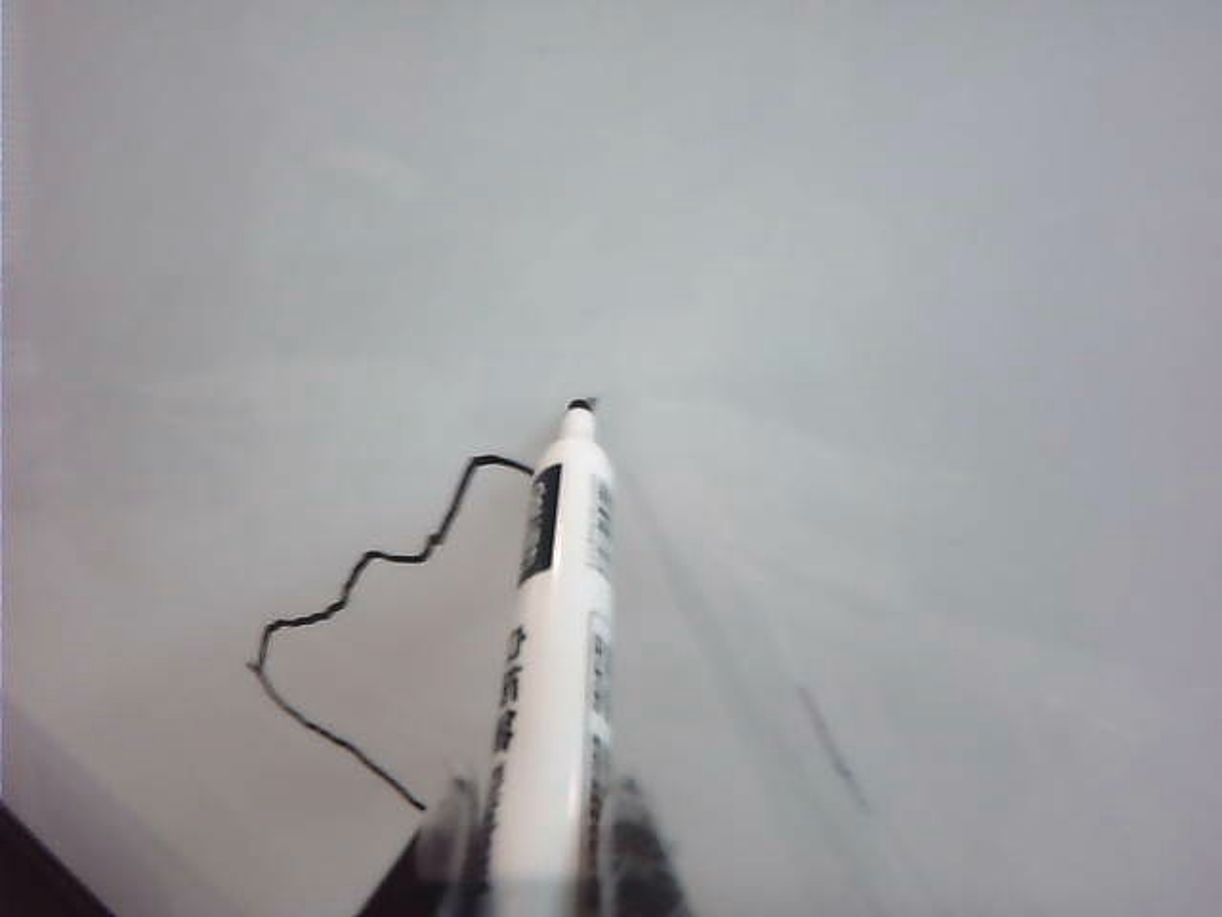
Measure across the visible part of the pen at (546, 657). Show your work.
True size ≈ 1.3 cm
Edges: (509, 655), (610, 663)
Apparent size = sqrt((610 - 509)^2 + (663 - 655)^2) = 101 px
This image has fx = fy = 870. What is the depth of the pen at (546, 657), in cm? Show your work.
Distance from the camera = focal length * true size / apparent size = 870 * 1.3 / 101 = 11.2 cm
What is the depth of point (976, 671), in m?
0.15
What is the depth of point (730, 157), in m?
0.16
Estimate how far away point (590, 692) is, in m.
0.11
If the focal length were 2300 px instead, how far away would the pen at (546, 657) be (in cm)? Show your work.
Distance from the camera = focal length * true size / apparent size = 2300 * 1.3 / 101 = 29.6 cm
